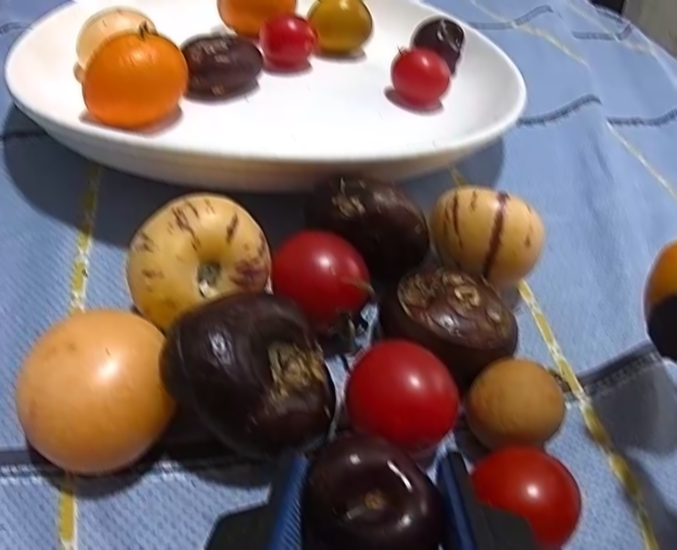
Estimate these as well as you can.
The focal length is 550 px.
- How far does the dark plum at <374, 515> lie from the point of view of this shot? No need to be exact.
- From the lens, the dark plum at <374, 515> is about 98 millimetres away.
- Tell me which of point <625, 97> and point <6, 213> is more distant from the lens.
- Comparing point <6, 213> and point <625, 97>, the more distant object is point <625, 97>.
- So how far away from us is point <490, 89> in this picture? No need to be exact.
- The distance between the lens and point <490, 89> is 267 millimetres.
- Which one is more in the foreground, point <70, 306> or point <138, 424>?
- Looking at point <70, 306> and point <138, 424>, the camera sits closer to point <138, 424>.
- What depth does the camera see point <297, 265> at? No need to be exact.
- The estimated depth of point <297, 265> from the camera is 155 millimetres.
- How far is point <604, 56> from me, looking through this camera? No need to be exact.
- The camera is separated from point <604, 56> by 427 millimetres.
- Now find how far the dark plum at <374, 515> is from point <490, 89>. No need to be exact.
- Taking depth into account, point <490, 89> and the dark plum at <374, 515> are 234 millimetres apart.
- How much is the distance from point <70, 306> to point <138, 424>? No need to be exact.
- The straight-line distance between point <70, 306> and point <138, 424> is 65 millimetres.
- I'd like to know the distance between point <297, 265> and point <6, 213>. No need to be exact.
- Taking depth into account, point <297, 265> and point <6, 213> are 127 millimetres apart.
